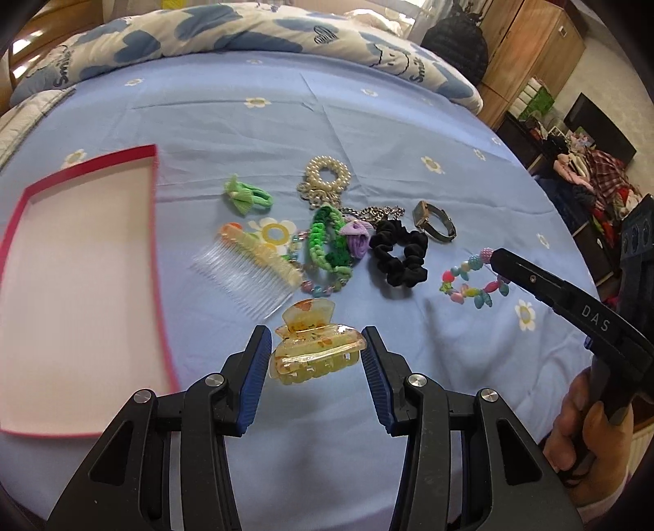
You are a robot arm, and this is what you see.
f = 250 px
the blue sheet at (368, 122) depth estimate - 41.2 cm
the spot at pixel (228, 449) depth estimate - 12.1 cm
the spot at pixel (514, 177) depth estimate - 54.8 cm
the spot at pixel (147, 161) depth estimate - 23.1 cm
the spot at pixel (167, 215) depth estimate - 20.8 cm
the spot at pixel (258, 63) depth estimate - 49.6 cm
